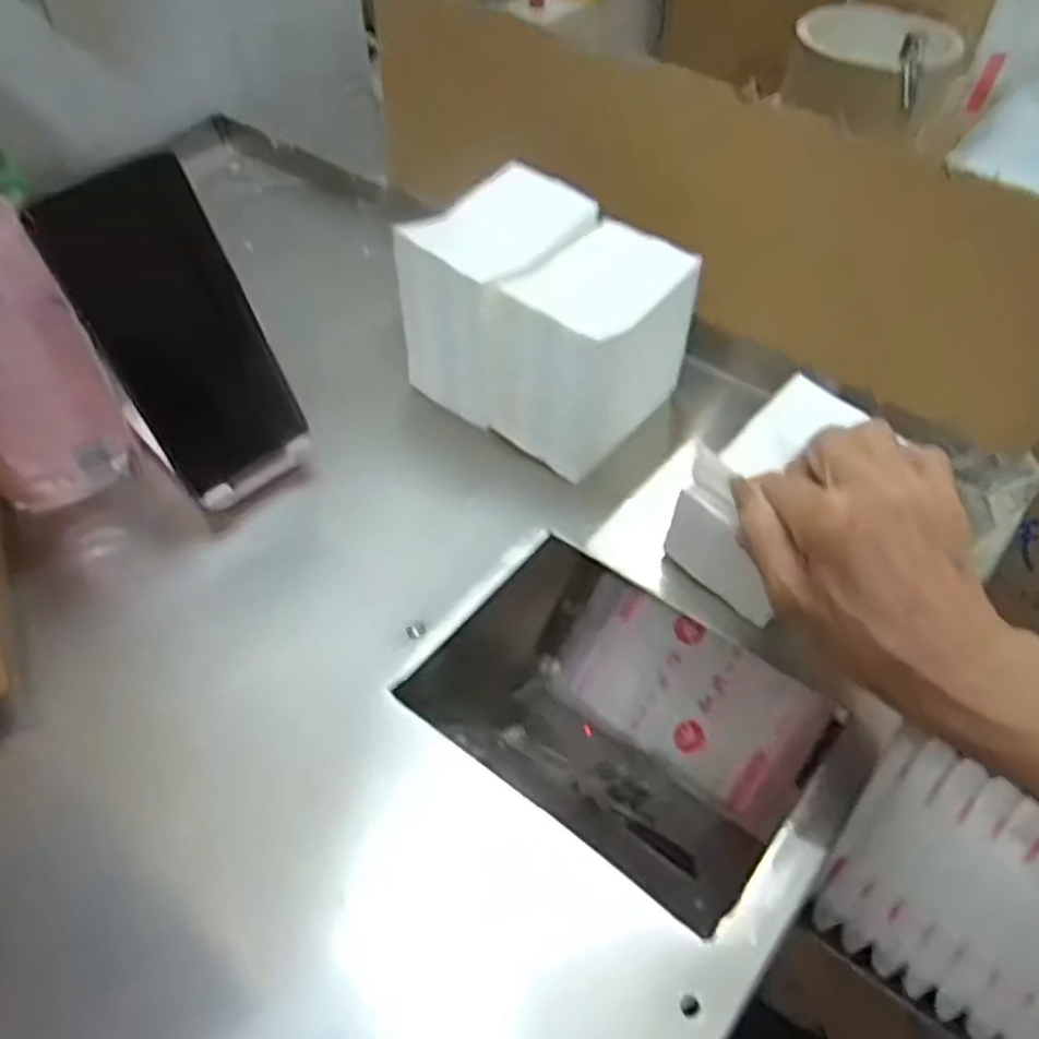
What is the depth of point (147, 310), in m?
0.41
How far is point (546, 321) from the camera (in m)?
0.43
